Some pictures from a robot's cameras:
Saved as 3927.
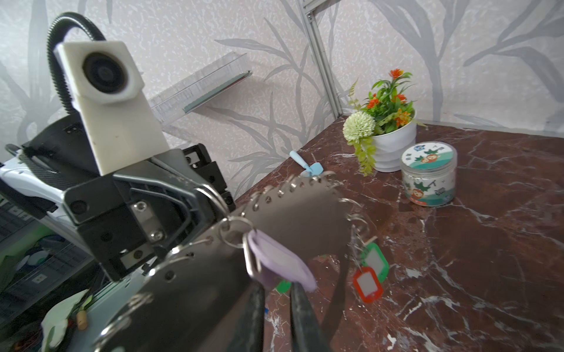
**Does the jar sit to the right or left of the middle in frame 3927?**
Right.

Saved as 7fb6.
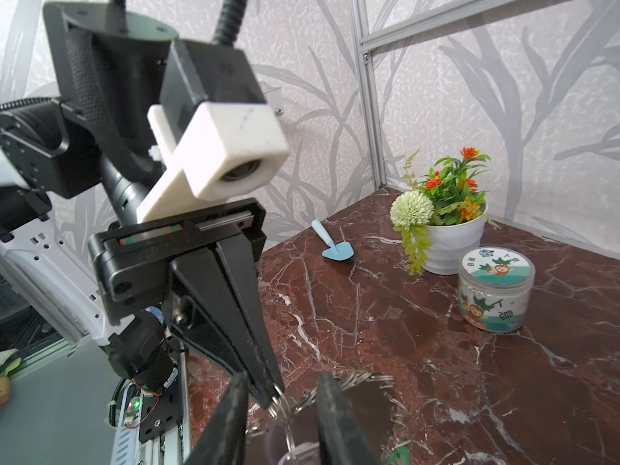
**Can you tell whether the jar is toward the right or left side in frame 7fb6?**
Right.

